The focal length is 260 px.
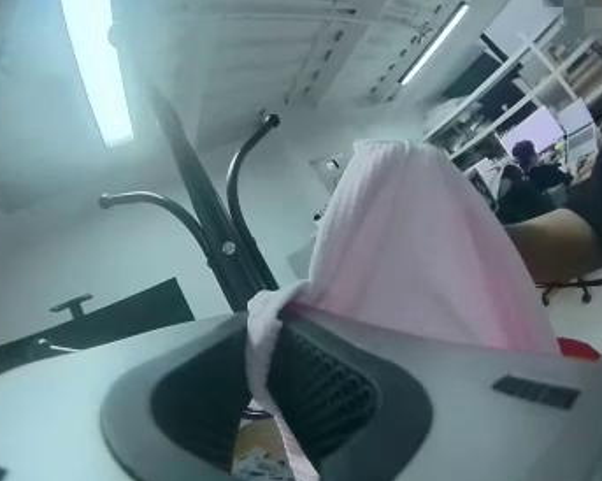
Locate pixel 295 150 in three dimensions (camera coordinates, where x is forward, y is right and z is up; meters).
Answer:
(2.463, -0.037, 0.869)

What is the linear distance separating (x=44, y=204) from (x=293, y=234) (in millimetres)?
2112

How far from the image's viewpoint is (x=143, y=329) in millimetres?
1324

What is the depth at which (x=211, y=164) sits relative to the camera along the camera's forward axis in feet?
7.28

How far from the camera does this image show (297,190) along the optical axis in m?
2.46

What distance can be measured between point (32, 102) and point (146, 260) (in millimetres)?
1333

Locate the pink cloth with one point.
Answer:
(404, 258)

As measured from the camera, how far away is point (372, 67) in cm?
269.3

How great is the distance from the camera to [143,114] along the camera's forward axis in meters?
1.56

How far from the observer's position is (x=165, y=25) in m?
1.03

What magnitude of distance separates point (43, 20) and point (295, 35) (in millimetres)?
1734

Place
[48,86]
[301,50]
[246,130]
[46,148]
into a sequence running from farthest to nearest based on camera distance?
[246,130]
[301,50]
[46,148]
[48,86]

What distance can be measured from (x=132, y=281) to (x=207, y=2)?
6.151ft

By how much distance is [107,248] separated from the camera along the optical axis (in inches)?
66.18

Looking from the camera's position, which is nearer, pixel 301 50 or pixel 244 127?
pixel 301 50

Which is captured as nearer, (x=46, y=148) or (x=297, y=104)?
(x=46, y=148)

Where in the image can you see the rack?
[200, 206]

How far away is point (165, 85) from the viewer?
4.743ft

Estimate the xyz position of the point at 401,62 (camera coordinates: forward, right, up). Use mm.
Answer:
(2839, 1369, 2178)
